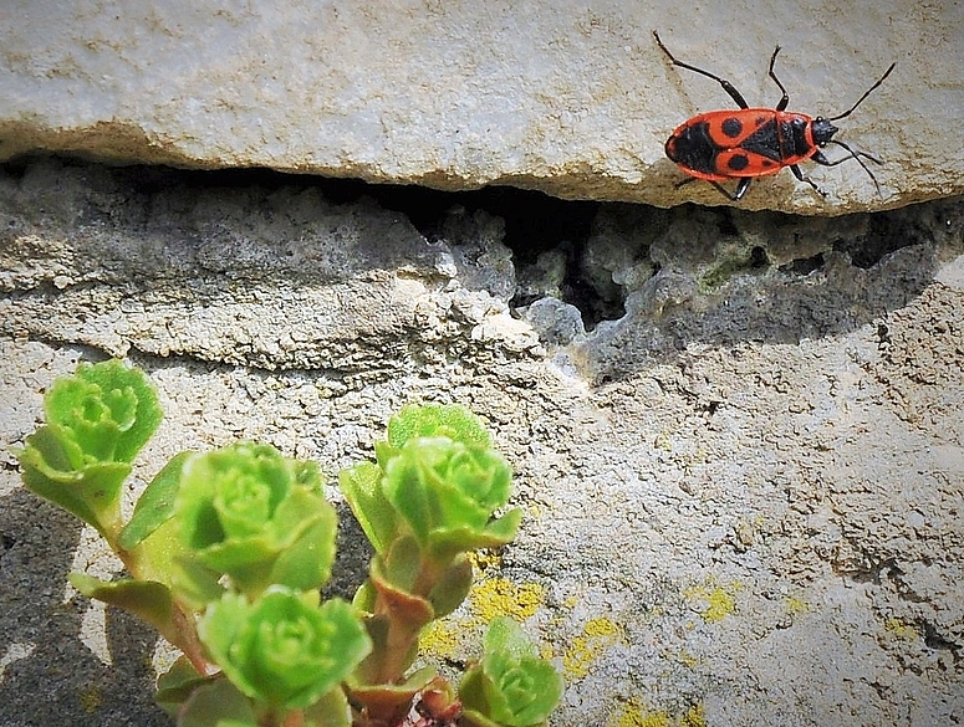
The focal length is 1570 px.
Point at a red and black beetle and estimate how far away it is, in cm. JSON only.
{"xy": [755, 138], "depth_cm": 10.3}
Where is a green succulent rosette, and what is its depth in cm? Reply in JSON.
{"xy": [91, 440], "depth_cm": 8.9}
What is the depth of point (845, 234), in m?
0.110
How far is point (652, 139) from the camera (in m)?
0.103
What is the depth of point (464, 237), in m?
0.107
